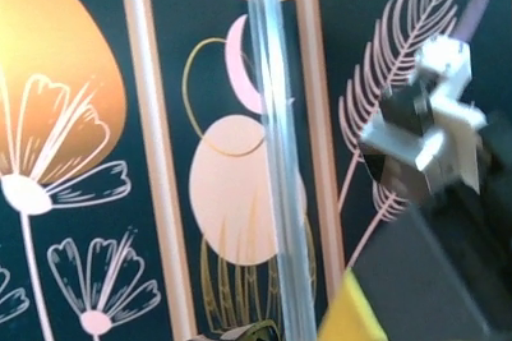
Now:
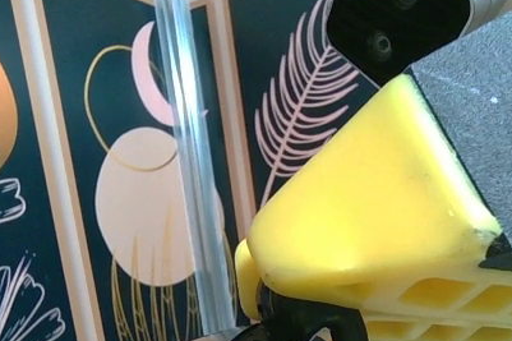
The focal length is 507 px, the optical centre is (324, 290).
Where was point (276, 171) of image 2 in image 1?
[358, 157]
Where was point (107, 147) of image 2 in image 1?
[202, 133]
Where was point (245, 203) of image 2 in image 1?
[327, 188]
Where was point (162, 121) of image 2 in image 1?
[252, 109]
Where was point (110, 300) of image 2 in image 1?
[199, 276]
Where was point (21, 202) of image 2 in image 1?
[126, 182]
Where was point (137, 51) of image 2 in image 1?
[230, 43]
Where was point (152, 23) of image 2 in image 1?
[245, 16]
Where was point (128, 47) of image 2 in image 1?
[222, 40]
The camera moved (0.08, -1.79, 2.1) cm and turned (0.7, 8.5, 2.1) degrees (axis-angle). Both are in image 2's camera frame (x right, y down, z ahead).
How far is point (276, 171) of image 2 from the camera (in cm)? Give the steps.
In image 1: (358, 157)
Lens distortion: small
Without the rotation = (358, 157) rotated by (-0.7, -8.5, -2.1) degrees = (278, 164)
Parallax in y = 164 - 171 = -7 px, too small to triangulate
Depth by eye ≈ 82.0 cm
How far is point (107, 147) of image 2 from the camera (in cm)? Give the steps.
In image 1: (202, 133)
Lens distortion: small
Without the rotation = (202, 133) rotated by (-0.7, -8.5, -2.1) degrees = (114, 138)
Parallax in y = 138 - 147 = -9 px, too small to triangulate
Depth by eye ≈ 72.4 cm
